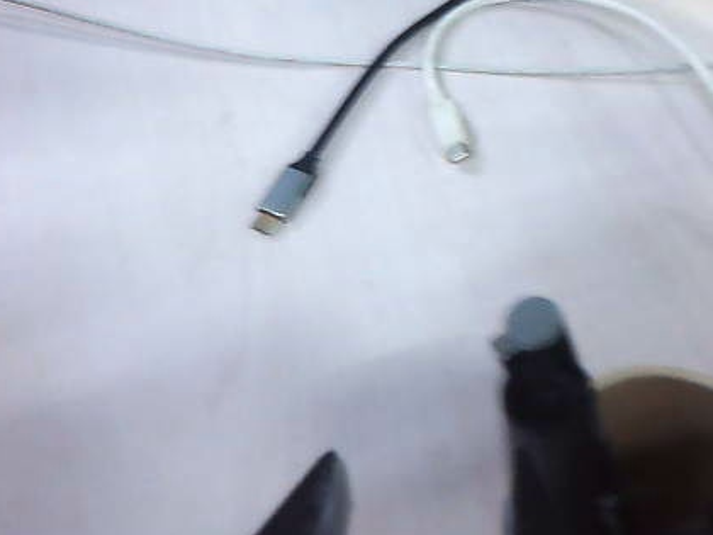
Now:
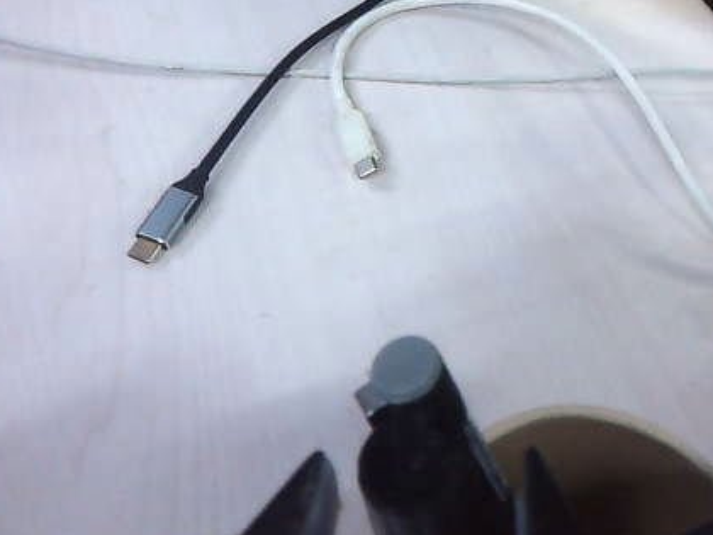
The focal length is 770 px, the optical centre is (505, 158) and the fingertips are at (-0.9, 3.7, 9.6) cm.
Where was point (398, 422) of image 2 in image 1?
[530, 364]
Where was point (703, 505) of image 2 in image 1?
out of view
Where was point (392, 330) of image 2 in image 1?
[482, 301]
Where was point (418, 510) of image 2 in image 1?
[554, 433]
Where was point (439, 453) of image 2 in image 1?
[567, 390]
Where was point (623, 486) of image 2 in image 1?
[703, 444]
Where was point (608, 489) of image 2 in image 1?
[688, 447]
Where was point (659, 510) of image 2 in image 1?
out of view
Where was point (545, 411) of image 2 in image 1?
[638, 371]
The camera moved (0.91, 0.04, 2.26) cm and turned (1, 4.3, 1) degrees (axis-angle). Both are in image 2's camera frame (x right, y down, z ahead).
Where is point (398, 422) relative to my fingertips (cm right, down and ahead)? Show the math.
Same point in image 1: (530, 364)
Lens distortion: small
Corrected for the turn = (530, 364) rotated by (-1, -4.3, -1) degrees = (476, 379)
Disparity in x = 476 − 398 = 78 px
Pixels from centre = 476 − 505 = -29 px
Depth = (focal length × move right − pixels from centre × move ahead) ÷ disparity = (770 × 0.91 − (-29) × 2.26) ÷ 78 = (700.7 − (-65.54)) ÷ 78 = 766.24 ÷ 78 = 9.8 cm
Right of the camera = (x − centre x) × depth ÷ focal length = (398 − 505) × 9.8 ÷ 770 = -1.4 cm
Down from the camera = (y − centre y) × depth ÷ focal length = (422 − 158) × 9.8 ÷ 770 = 3.4 cm
Offset = (right, down, depth) − fingertips = (-1.4, 3.4, 9.8) − (-0.9, 3.7, 9.6) = (-0.5, -0.3, 0.2) cm
Would the fingertips close on that exact spot? yes
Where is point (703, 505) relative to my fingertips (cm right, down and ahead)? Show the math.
Same point in image 1: out of view, so can't triangulate
Depth by eye ≈ 15.7 cm
Right of the camera = (x − centre x) × depth ÷ focal length = (703 − 505) × 15.7 ÷ 770 = 4.0 cm
Down from the camera = (y − centre y) × depth ÷ focal length = (505 − 158) × 15.7 ÷ 770 = 7.1 cm
Offset = (right, down, depth) − fingertips = (4.0, 7.1, 15.7) − (-0.9, 3.7, 9.6) = (4.9, 3.4, 6.1) cm
Would the fingertips close on that exact spot? no
